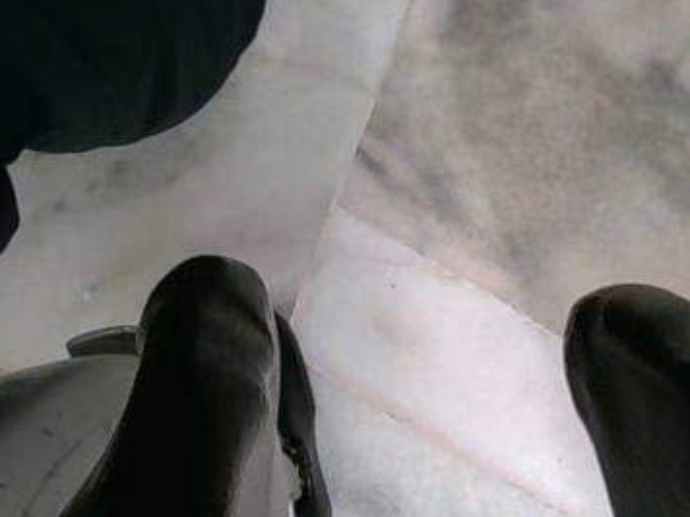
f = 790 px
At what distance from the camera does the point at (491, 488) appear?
~24.0 inches
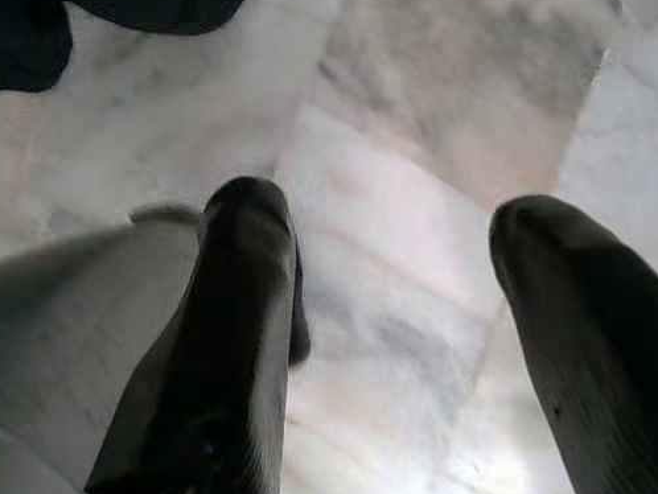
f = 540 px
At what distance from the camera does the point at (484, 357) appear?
~24.8 inches
